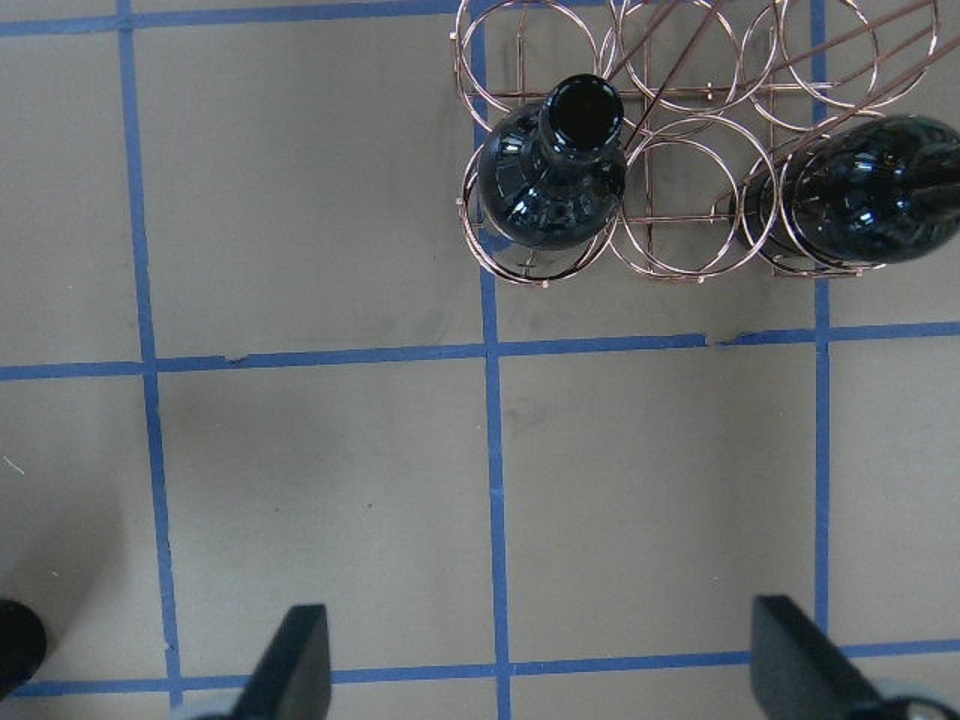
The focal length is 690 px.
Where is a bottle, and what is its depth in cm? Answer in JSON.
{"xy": [561, 141], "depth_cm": 23.4}
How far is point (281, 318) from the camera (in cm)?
49.3
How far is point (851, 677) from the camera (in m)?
0.112
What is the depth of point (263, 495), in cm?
50.4
